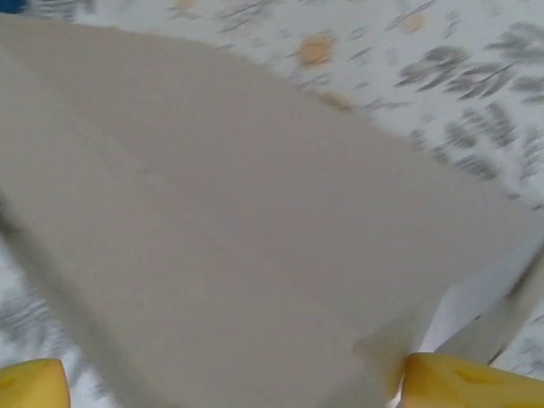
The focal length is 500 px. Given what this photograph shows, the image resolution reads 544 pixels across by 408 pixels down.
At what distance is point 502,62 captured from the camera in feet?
0.755

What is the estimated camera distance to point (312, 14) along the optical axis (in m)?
0.263

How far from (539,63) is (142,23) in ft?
0.716

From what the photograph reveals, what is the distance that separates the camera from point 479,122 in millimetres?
231

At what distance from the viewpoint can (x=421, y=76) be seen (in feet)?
0.792

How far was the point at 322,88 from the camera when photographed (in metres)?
0.257

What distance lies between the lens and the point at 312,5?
26.4 centimetres

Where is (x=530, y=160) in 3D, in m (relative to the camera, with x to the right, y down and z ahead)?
(0.111, -0.019, 0.223)

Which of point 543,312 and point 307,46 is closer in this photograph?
point 543,312

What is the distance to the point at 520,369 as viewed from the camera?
217 mm

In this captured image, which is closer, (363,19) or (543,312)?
(543,312)

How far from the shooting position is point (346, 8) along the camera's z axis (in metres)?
0.257

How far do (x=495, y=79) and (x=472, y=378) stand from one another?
0.183 meters

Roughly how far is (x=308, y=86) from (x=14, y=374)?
0.690 ft

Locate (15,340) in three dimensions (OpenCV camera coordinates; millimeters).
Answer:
(-168, 90, 312)

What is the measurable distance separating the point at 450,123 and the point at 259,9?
0.121 meters

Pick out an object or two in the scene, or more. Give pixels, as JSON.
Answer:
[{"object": "grey panel", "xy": [200, 231]}]

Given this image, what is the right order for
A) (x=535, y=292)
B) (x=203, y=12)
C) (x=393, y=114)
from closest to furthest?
(x=535, y=292), (x=393, y=114), (x=203, y=12)
